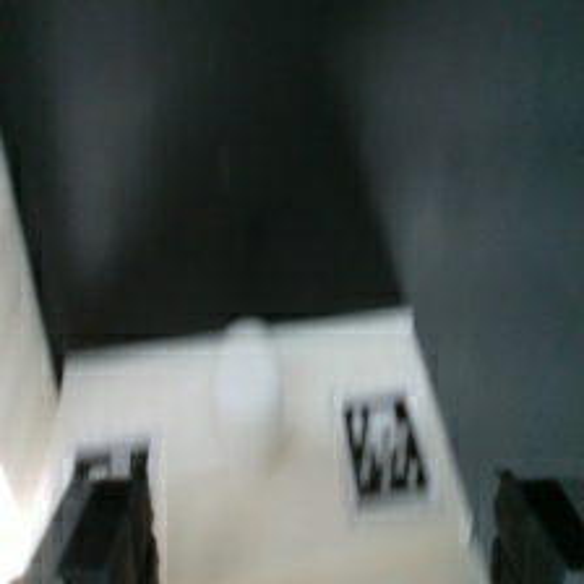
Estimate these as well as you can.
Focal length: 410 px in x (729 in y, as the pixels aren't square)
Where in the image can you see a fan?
Not in the image

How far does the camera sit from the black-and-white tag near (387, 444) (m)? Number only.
0.120

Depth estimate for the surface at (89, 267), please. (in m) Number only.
0.122

